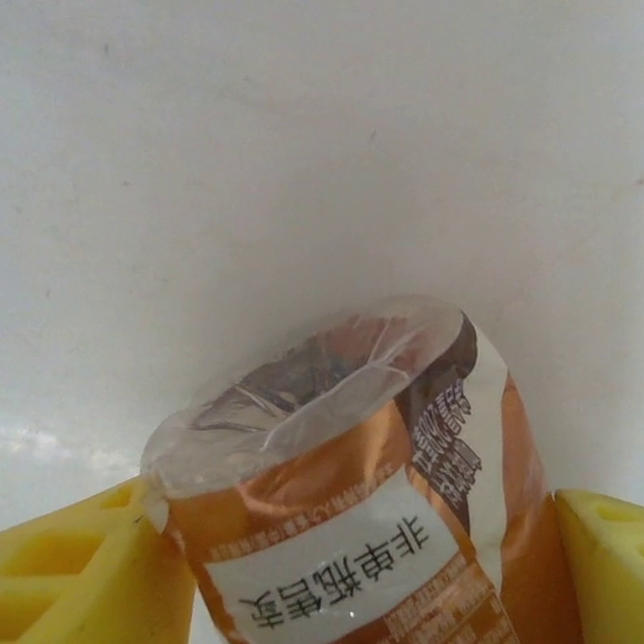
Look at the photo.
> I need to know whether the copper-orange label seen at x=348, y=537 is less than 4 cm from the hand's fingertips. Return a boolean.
True
